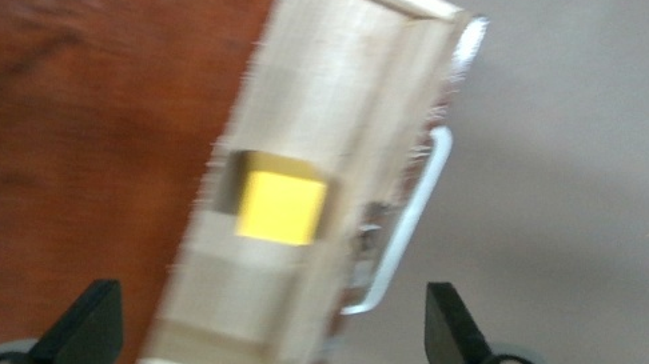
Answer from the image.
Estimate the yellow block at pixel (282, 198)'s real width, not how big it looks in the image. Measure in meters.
My estimate is 0.057 m.
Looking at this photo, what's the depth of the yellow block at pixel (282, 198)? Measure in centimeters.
Roughly 36.7 cm from the viewpoint.
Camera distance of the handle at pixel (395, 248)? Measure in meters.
Depth: 0.397 m.
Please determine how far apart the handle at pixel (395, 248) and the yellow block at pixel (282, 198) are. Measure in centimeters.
My estimate is 10.1 cm.
